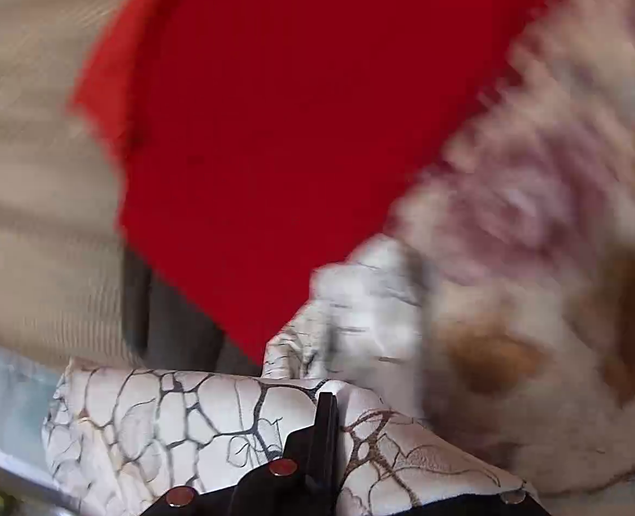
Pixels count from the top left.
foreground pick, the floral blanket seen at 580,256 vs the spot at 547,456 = The spot at 547,456.
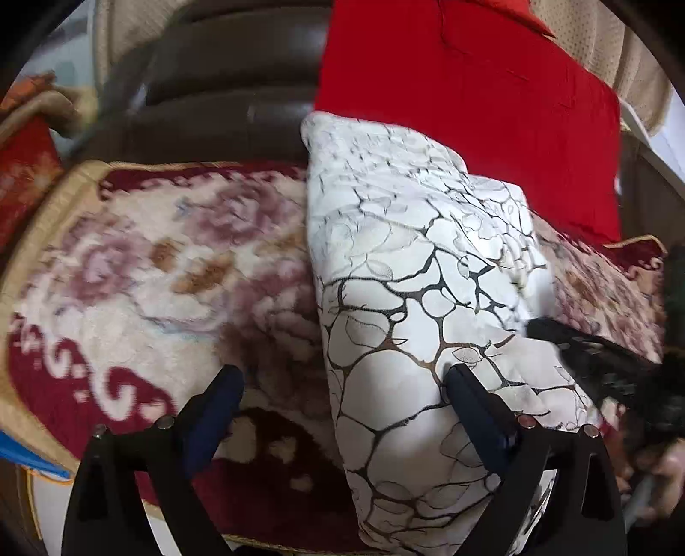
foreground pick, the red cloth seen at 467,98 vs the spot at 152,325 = The spot at 152,325.
